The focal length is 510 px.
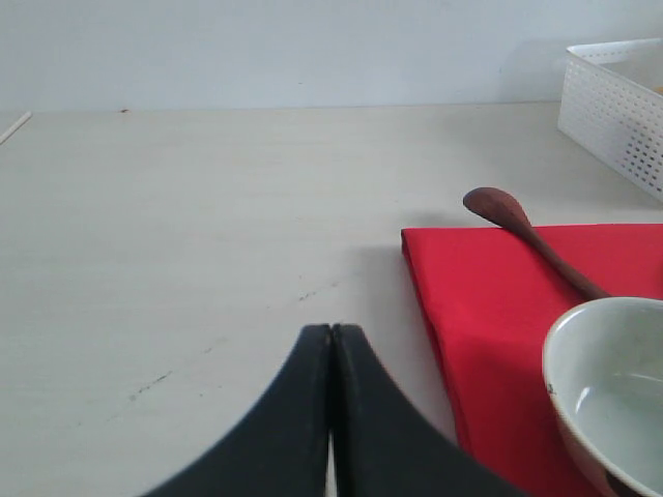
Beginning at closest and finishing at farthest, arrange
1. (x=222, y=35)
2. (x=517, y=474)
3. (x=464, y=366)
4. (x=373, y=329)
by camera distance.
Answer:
(x=517, y=474) → (x=464, y=366) → (x=373, y=329) → (x=222, y=35)

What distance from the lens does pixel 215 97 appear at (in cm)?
65.6

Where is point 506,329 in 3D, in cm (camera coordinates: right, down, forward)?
(11.2, 6.6, 32.5)

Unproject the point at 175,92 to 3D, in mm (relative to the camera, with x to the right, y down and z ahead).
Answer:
(-196, -169, 652)

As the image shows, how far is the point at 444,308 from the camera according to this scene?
0.338 meters

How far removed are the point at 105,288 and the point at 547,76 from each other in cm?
56.1

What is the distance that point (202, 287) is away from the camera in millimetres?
387

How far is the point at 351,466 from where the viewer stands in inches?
2.72

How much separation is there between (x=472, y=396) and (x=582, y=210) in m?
0.253

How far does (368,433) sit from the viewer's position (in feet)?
0.241

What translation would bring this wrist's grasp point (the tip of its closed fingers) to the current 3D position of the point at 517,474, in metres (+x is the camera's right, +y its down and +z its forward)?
(0.089, 0.089, 0.130)

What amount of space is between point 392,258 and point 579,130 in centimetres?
29.4

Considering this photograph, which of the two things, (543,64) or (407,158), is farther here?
(543,64)

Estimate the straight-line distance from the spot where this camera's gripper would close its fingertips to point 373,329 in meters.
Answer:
0.234

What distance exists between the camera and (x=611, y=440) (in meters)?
0.267

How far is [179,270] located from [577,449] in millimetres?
294

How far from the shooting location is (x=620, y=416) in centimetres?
27.8

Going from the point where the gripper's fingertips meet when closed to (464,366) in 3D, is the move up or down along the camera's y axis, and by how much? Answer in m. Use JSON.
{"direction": "down", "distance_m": 0.051}

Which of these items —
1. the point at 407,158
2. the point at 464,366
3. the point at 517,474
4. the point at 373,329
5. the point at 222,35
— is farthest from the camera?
the point at 222,35

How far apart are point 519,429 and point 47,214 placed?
429 millimetres

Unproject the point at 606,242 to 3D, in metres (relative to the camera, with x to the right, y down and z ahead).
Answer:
(0.212, 0.013, 0.394)

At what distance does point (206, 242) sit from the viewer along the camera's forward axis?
43.3 centimetres

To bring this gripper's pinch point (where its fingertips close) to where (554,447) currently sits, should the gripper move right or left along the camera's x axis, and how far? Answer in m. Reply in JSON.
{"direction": "right", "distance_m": 0.112}

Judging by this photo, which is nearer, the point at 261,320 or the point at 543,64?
the point at 261,320

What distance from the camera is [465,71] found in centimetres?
63.9

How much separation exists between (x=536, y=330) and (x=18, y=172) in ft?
1.700

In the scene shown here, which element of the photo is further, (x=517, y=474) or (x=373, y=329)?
(x=373, y=329)
